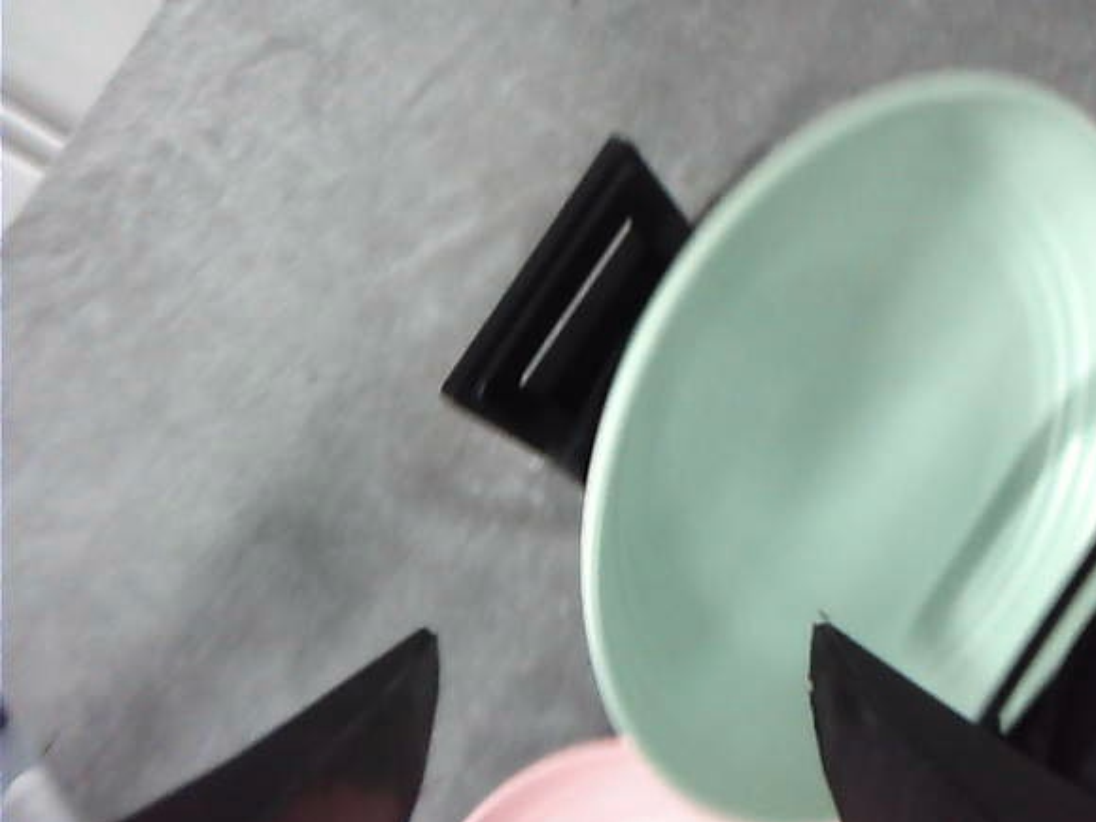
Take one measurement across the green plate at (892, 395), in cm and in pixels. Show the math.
True size ~ 18.5 cm
Edge pixels: (646, 755), (1078, 111)
Apparent size = sqrt((1078 - 646)**2 + (755 - 111)**2) = 775 px
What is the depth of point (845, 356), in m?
0.226
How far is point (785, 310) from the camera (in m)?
0.207
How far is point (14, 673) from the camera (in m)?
0.489
